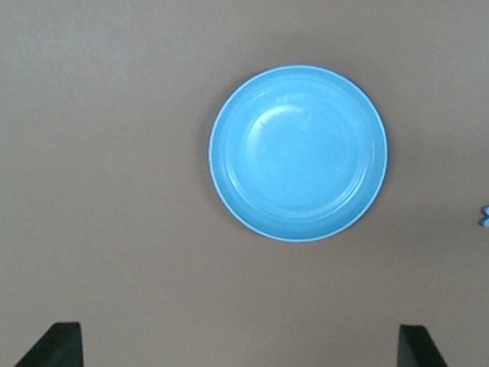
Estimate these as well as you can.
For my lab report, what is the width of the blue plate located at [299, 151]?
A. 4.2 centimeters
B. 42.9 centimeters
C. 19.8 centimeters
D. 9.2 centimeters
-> C
